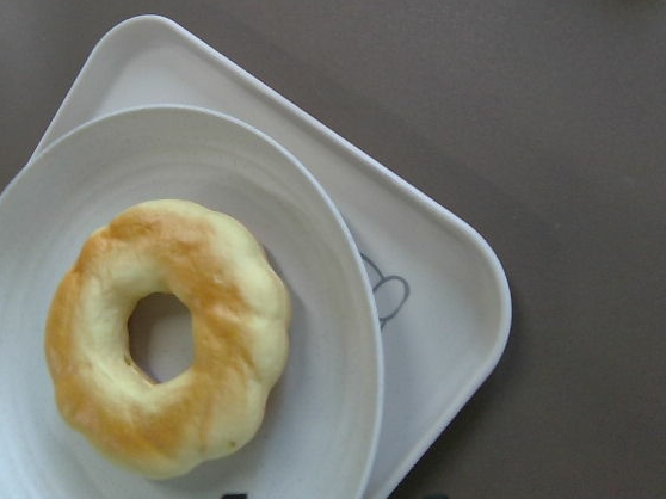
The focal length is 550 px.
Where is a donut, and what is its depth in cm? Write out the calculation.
Position in the image: (186, 251)
Edges: (115, 461), (218, 212)
Size in the image = sqrt((218 - 115)**2 + (461 - 212)**2) = 269 px
Physical size ~ 10.0 cm
Distance from the camera = focal length * physical size / size in the image = 550 * 10.0 / 269 = 20.4 cm
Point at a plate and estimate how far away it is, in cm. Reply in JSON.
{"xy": [309, 457], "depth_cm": 19.7}
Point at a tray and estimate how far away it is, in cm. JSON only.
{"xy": [436, 276], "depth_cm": 18.6}
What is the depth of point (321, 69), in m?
0.219
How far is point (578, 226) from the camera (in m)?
0.173
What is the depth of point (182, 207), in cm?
21.0
